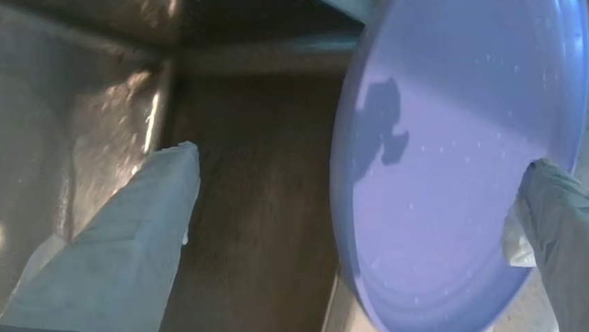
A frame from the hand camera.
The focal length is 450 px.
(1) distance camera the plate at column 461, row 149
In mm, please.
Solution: About 220 mm from the camera.
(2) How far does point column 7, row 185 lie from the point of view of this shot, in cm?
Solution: That's 30.8 cm.
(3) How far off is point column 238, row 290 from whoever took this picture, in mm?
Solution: Point column 238, row 290 sits about 269 mm away.
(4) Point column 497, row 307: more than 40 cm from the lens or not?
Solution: Nope.
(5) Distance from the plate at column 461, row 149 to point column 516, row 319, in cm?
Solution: Approximately 15.8 cm.
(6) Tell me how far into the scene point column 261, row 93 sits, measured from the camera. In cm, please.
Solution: It's roughly 27.5 cm from the lens.
